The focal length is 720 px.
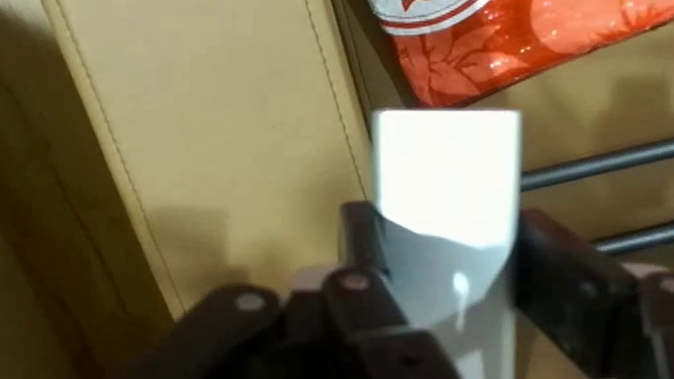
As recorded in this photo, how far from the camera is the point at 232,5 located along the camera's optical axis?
10.51 inches

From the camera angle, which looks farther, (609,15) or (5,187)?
(5,187)

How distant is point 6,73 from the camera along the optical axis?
3.066ft

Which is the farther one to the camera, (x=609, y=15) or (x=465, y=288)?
(x=609, y=15)

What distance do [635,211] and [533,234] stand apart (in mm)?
481

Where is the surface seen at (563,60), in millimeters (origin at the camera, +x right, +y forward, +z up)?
(154, 494, 88)

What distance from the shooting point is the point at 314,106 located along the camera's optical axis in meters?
0.281

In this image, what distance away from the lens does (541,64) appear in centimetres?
49.4

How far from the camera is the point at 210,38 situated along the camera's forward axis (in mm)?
270

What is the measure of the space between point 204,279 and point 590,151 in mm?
356

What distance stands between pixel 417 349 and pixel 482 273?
2.56 inches

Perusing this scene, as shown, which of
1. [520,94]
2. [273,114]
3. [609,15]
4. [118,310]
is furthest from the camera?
[118,310]

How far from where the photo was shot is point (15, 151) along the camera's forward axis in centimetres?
97.5

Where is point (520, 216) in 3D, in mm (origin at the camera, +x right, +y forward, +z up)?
(41, 163, -6)

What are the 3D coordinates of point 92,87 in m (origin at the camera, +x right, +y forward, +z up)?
(-0.094, 0.276, 0.039)

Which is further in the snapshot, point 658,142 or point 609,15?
point 658,142

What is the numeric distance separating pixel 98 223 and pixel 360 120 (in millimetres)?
804

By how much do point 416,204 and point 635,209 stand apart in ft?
1.596

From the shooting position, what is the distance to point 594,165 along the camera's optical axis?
0.549 meters

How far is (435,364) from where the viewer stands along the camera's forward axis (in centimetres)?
9.8

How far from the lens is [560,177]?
552 mm

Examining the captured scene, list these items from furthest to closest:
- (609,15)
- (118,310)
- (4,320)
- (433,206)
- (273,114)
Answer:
1. (118,310)
2. (4,320)
3. (609,15)
4. (273,114)
5. (433,206)

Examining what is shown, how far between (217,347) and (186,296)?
206 mm
